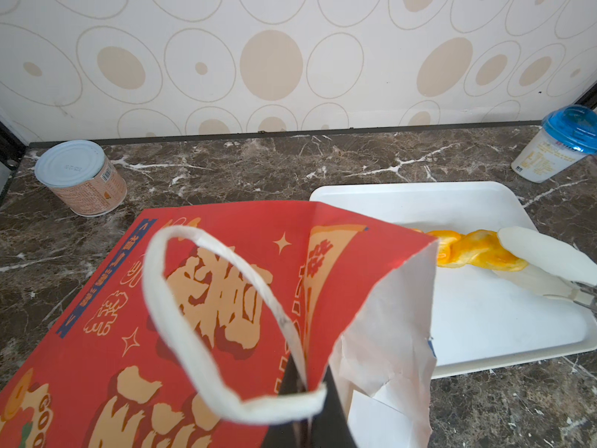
Is the surface at 72,85 or is the surface at 460,108 the farther one from the camera? -> the surface at 460,108
Which is further off, the surface at 351,31 or the surface at 561,397? -> the surface at 351,31
Who is nearer to the camera, the surface at 69,287 or the surface at 35,186? -> the surface at 69,287
The surface at 538,375 — depth? -> about 0.307 m
How distant is the surface at 72,85 from the surface at 538,375? -> about 0.750 m
Could you work out the distance between the surface at 35,186 and the surface at 561,397? -> about 0.755 m
